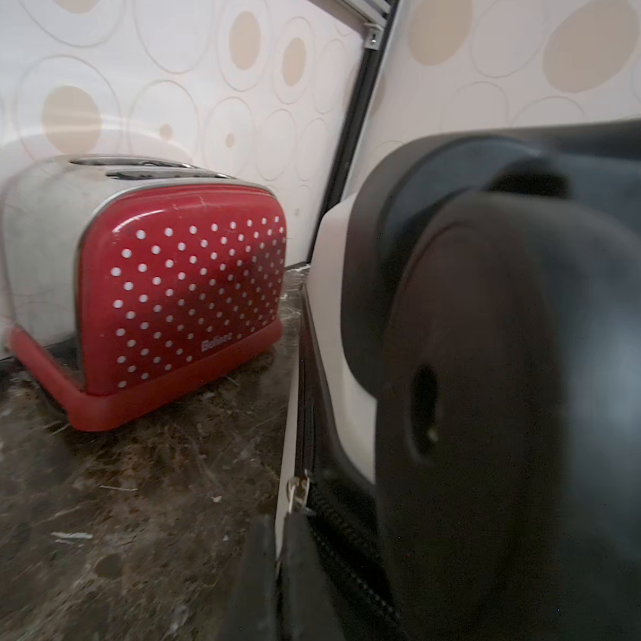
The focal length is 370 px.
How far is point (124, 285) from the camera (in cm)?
27.8
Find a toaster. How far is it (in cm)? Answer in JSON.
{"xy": [145, 245], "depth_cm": 28.0}
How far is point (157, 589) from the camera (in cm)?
23.8
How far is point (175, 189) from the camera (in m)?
0.298
